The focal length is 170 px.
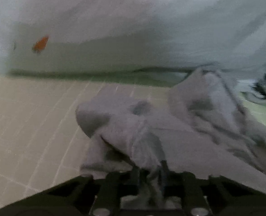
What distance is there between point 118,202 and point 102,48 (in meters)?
0.34

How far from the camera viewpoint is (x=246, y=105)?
33.2 cm

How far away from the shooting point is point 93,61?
0.38 m

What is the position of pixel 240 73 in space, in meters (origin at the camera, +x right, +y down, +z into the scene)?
(0.273, -0.095, 0.363)

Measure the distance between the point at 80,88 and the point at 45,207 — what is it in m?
0.35

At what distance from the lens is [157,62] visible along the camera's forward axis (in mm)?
362

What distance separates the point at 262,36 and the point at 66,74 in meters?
0.50

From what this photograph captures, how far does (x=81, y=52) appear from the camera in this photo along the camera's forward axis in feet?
1.18

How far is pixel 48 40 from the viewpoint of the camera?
13.37 inches

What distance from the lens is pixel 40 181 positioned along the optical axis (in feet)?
0.62

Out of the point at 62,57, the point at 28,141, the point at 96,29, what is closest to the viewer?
the point at 28,141

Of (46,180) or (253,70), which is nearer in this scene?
(46,180)

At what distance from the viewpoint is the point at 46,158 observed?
0.22 m

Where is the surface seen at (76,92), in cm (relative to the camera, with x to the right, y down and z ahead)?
(-12.9, -3.7, 36.5)

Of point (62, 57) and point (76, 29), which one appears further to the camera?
point (62, 57)

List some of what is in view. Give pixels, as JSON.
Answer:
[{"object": "crumpled grey garment", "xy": [193, 129]}]

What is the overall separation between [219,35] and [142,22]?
0.526ft

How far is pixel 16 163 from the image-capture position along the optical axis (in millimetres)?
211
